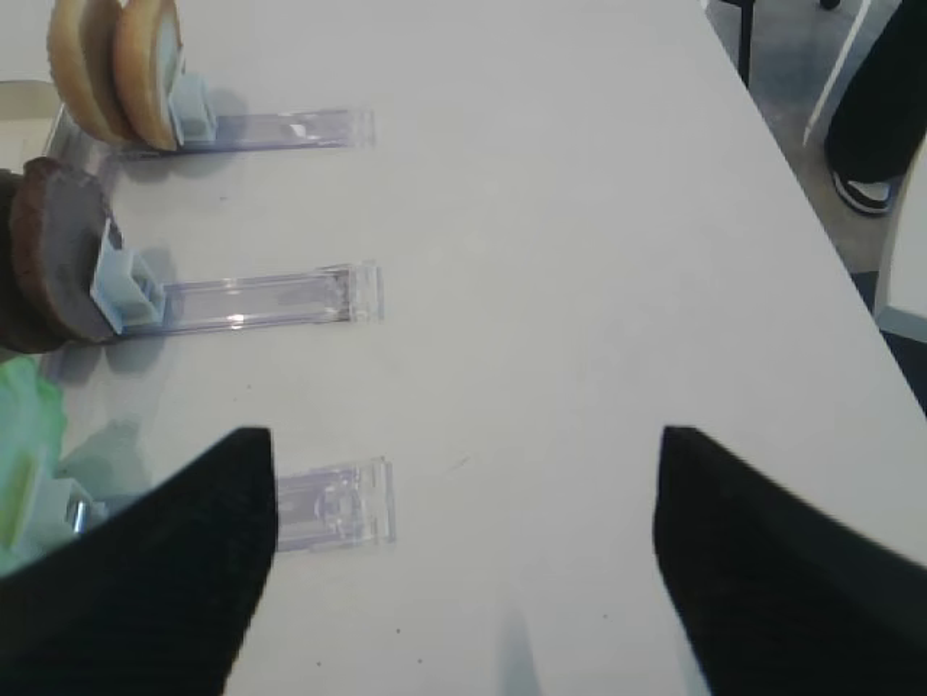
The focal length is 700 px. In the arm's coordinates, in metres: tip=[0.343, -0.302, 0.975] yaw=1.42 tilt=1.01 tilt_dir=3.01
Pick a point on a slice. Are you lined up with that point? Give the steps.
Slice: at (147, 47)
Spot straight below the gripper: (469, 676)
Gap right in the picture ≈ -0.163 m
Gap up in the picture ≈ 0.272 m
Picture right, in the arm's axes = (cos(yaw), sin(yaw)) = (cos(1.42), sin(1.42)) = (0.150, 0.989)
Picture up, in the arm's axes = (-sin(yaw), cos(yaw)) = (-0.989, 0.150)
Move = gap right × picture right + gap up × picture up = -0.163 × (0.150, 0.989) + 0.272 × (-0.989, 0.150) = (-0.293, -0.120) m
New position = tip + move = (0.343, -0.302) + (-0.293, -0.120) = (0.050, -0.422) m
Distance to move = √((-0.293)² + (-0.120)²) = 0.317 m
Lined up (within 0.02 m)? 0.317 ≥ 0.02, so no
